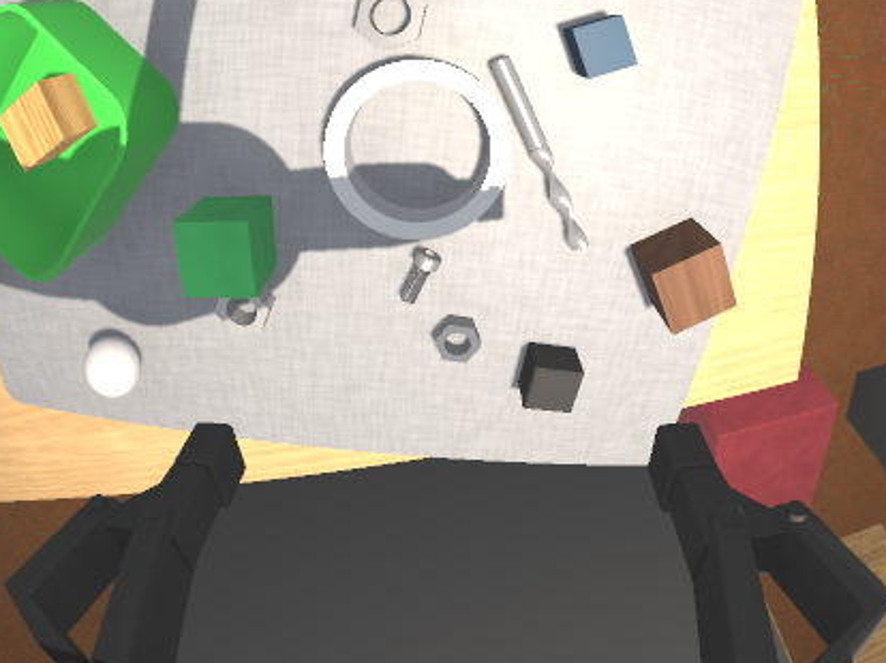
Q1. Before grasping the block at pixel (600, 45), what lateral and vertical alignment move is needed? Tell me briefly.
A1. 0.068 metres to the right and 0.084 metres up, roughly.

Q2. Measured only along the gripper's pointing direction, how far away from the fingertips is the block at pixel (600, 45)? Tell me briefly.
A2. 0.189 metres or so.

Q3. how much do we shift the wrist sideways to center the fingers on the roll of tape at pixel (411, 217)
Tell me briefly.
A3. Estimate: 0.029 metres to the left.

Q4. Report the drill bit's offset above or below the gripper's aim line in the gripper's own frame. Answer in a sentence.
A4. You need 0.029 metres up.

